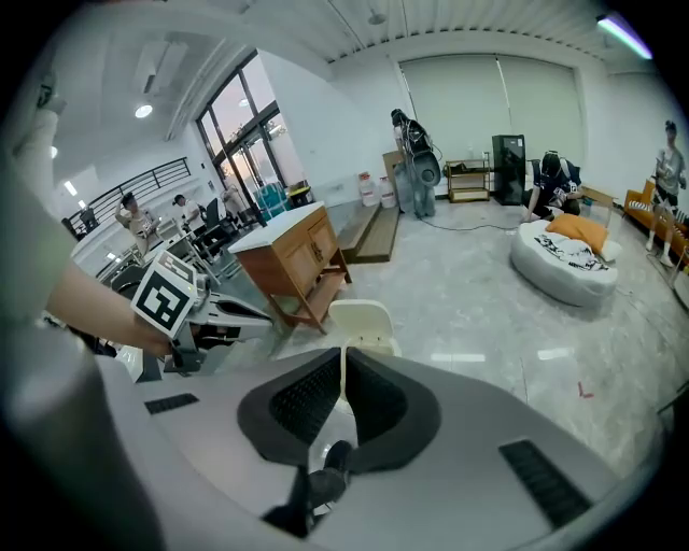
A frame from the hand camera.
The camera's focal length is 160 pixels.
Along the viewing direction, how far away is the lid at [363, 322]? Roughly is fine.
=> 0.50 m from the camera.
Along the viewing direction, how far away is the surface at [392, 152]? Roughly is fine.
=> 2.41 m from the camera.
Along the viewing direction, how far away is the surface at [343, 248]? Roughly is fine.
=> 1.71 m from the camera.
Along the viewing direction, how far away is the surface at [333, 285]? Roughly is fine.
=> 1.33 m from the camera.
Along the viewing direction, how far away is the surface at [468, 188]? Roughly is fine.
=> 2.22 m from the camera.
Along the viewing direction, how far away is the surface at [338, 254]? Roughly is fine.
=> 1.34 m from the camera.
